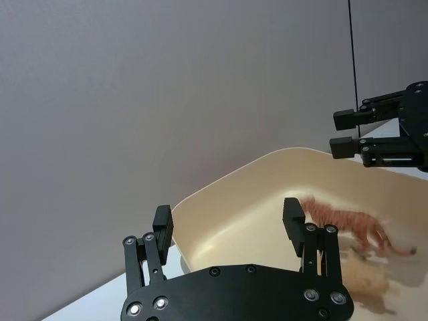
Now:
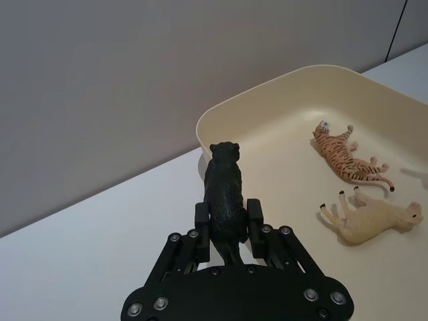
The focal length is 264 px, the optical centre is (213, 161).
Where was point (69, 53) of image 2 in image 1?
[37, 164]
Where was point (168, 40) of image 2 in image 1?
[125, 144]
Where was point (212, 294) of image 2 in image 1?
on the gripper
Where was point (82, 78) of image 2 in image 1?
[50, 184]
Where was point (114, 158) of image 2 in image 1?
[86, 256]
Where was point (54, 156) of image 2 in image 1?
[24, 258]
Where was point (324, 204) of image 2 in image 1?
hidden
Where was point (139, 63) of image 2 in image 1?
[100, 165]
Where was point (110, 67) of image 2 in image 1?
[74, 172]
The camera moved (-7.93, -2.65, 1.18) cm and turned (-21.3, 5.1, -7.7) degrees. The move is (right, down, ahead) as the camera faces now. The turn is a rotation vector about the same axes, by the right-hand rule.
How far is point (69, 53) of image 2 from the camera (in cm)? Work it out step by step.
Match in image 1: (37, 164)
Lens distortion: small
With the camera's turn undone = (37, 164) rotated by (21.3, -5.1, 7.7) degrees = (-9, 28)
Disparity in x = -9 - 69 = -78 px
Pixels from centre = -9 - 213 = -222 px
Depth = (focal length * move right - pixels from centre * move ahead) / disparity = (264 * (-7.93) - (-222) * 1.18) / (-78) = (-2093.52 - (-261.96)) / (-78) = -1831.56 / (-78) = 23.5 cm
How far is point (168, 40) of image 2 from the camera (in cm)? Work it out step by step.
Match in image 1: (125, 144)
Lens distortion: small
With the camera's turn undone = (125, 144) rotated by (21.3, -5.1, 7.7) degrees = (97, 20)
Disparity in x = 97 - 168 = -71 px
Pixels from centre = 97 - 213 = -116 px
Depth = (focal length * move right - pixels from centre * move ahead) / disparity = (264 * (-7.93) - (-116) * 1.18) / (-71) = (-2093.52 - (-136.88)) / (-71) = -1956.64 / (-71) = 27.6 cm
